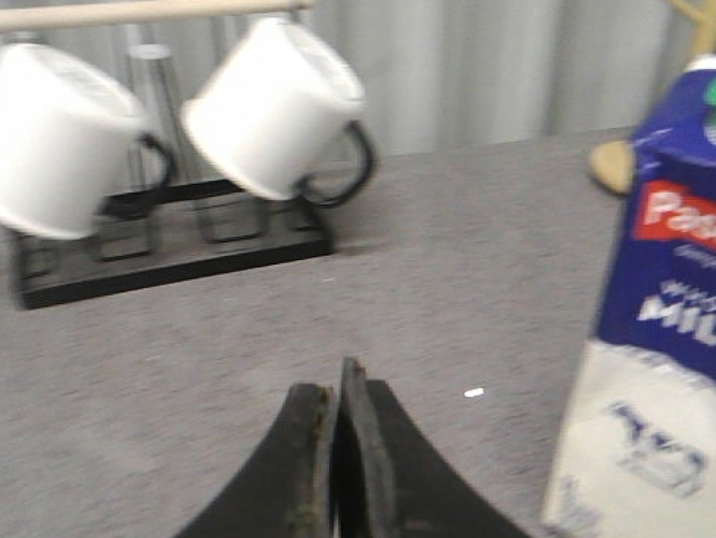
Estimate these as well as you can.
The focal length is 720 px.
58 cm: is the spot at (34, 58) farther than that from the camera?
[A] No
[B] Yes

[A] No

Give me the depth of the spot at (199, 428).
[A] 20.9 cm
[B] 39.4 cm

[B] 39.4 cm

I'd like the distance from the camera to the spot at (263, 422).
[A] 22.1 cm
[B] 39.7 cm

[B] 39.7 cm

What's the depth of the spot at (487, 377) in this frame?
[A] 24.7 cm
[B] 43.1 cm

[B] 43.1 cm

